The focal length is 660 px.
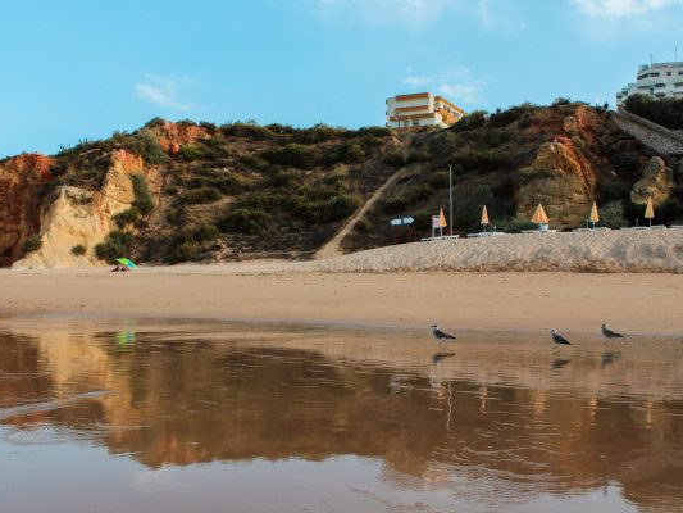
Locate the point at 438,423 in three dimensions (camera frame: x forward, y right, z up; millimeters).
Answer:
(5271, 781, -1339)

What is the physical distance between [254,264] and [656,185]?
18856 millimetres

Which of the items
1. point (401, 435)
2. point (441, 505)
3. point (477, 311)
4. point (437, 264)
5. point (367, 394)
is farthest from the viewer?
point (437, 264)

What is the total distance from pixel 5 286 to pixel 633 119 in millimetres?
37842

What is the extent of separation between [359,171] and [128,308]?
92.1ft

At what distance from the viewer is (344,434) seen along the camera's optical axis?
5.03 meters

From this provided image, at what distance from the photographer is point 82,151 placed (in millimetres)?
42552

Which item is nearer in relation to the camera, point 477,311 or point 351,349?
point 351,349

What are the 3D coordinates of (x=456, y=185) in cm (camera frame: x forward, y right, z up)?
(3743, 657, 405)

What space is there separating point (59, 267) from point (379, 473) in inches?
1240

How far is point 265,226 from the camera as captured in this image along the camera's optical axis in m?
37.0

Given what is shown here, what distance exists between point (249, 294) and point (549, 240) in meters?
9.62

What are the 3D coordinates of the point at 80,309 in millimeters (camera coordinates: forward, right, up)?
(16402, -6394, -1302)

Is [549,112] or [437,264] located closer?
[437,264]

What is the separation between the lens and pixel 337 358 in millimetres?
8905

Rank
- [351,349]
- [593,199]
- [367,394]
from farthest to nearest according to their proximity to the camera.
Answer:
[593,199] → [351,349] → [367,394]

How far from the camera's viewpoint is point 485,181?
3701 centimetres

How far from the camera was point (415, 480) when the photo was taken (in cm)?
394

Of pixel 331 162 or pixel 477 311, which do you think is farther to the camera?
pixel 331 162

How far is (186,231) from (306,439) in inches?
1257

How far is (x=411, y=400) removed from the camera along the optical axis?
20.2ft

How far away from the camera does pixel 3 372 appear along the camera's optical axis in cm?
781

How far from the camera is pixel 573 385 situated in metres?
6.85
